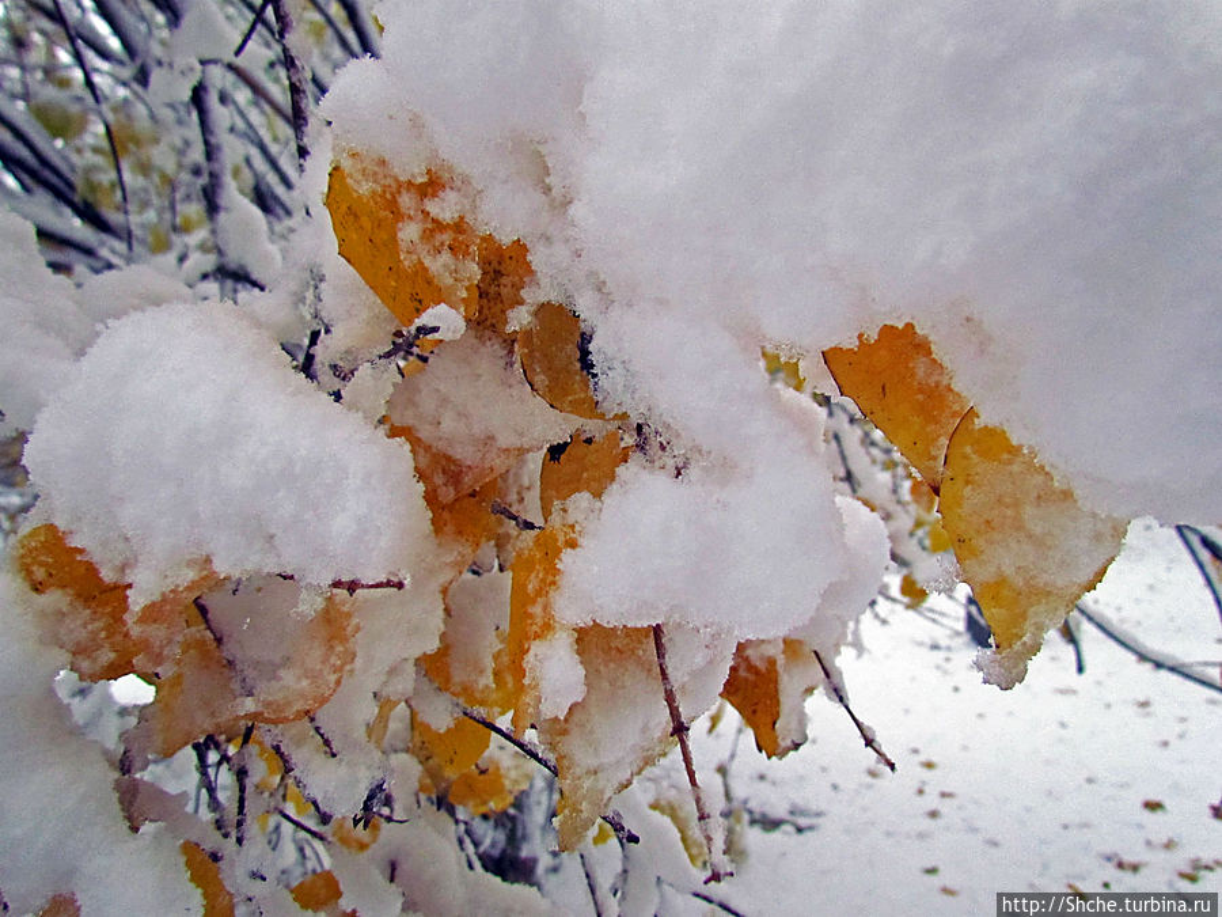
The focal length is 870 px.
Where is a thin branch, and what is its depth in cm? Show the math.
Pixel: (686, 754)
Endpoints: (653, 626), (718, 879)
Span in the image = √((718 − 653)² + (879 − 626)²) = 261 px
Physical span ≈ 5.0 cm
Depth = focal length × physical span / span in the image = 870 × 5.0 / 261 = 16.7 cm
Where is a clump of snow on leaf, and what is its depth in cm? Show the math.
Pixel: (219, 459)
Endpoints: (45, 410), (428, 525)
Span in the image = √((428 − 45)² + (525 − 410)²) = 400 px
Physical span ≈ 7.3 cm
Depth = focal length × physical span / span in the image = 870 × 7.3 / 400 = 15.9 cm
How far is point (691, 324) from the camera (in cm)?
15.4
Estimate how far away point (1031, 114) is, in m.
0.129
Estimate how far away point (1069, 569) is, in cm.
13.9
